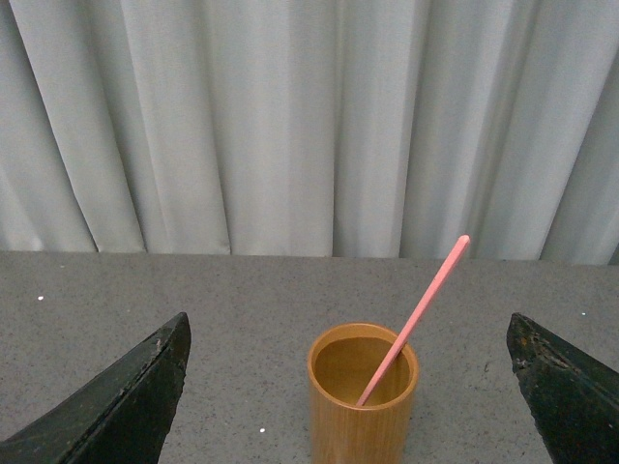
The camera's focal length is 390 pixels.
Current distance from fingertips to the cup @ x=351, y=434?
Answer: 20.9 centimeters
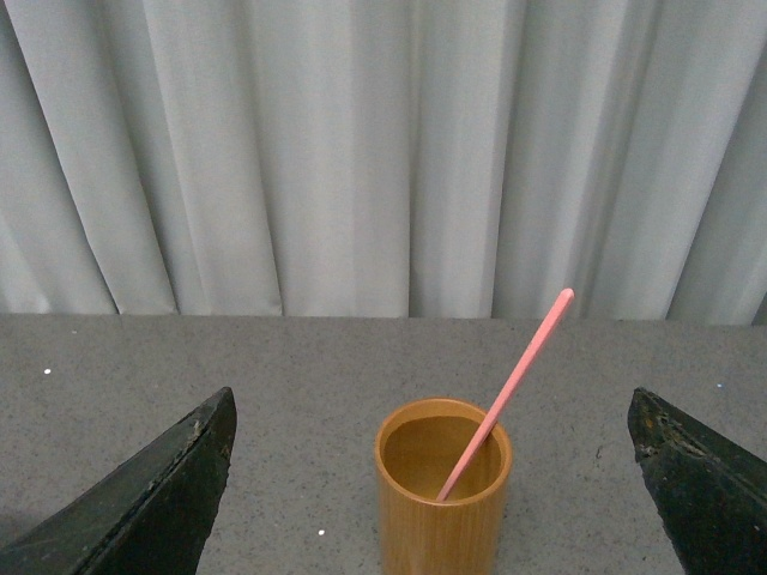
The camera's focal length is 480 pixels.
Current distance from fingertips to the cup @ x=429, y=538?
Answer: 21.0 centimeters
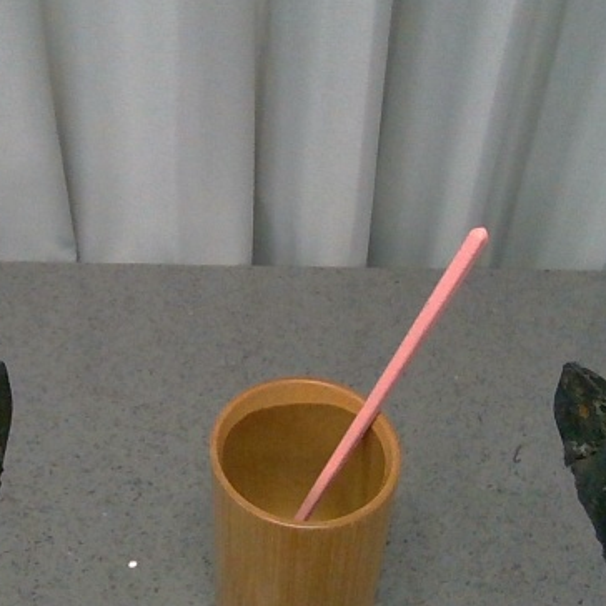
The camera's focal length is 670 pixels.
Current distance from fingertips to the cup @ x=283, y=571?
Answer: 21.0 centimeters
